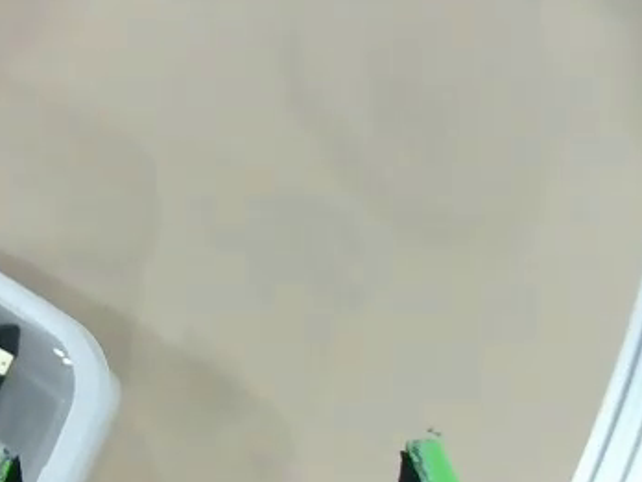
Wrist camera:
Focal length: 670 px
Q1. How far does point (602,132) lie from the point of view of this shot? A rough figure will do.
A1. Close to 44 centimeters.

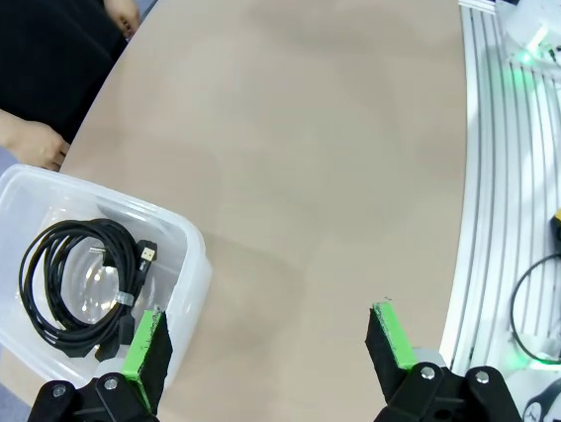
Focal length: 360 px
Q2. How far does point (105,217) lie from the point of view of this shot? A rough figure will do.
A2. Close to 45 centimeters.

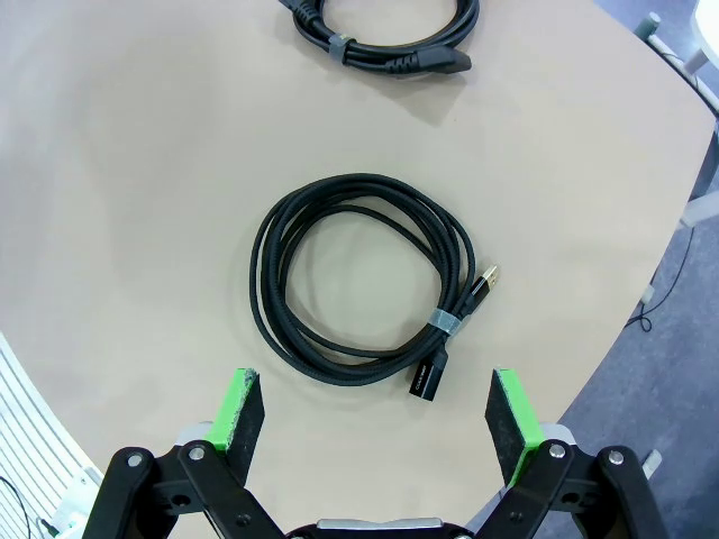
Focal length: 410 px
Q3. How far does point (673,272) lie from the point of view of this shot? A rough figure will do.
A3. Close to 108 centimeters.

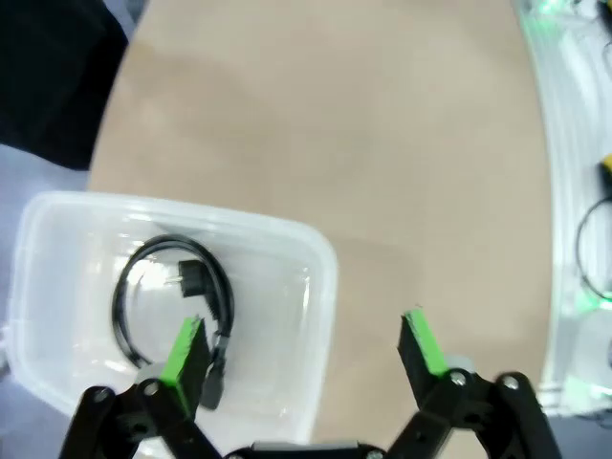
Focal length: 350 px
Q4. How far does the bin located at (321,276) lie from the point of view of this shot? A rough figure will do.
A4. Close to 25 centimeters.

